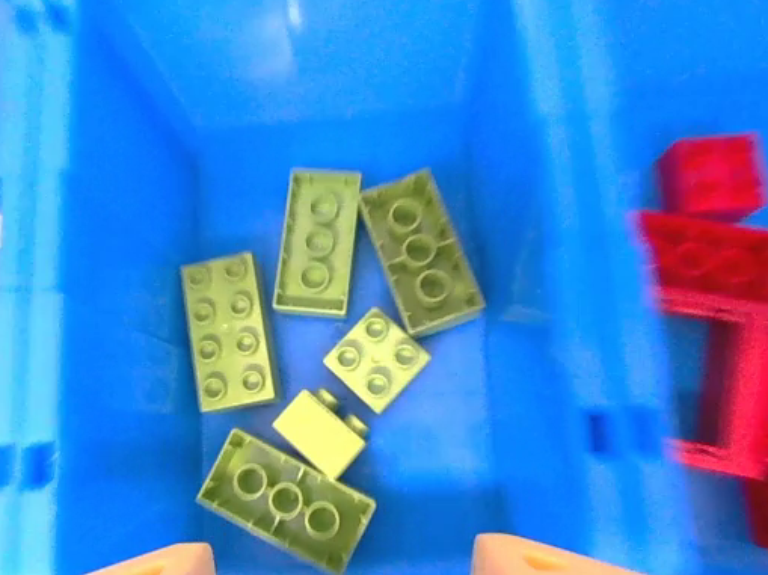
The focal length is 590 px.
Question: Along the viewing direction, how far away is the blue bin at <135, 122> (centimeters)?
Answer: 21.1 centimeters

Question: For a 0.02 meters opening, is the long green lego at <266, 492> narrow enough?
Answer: No

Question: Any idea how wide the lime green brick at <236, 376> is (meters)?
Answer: 0.032 meters

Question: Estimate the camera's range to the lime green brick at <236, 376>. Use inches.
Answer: 9.6 inches

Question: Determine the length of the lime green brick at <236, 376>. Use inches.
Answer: 2.5 inches

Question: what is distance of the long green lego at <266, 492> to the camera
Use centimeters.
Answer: 23.4 centimeters

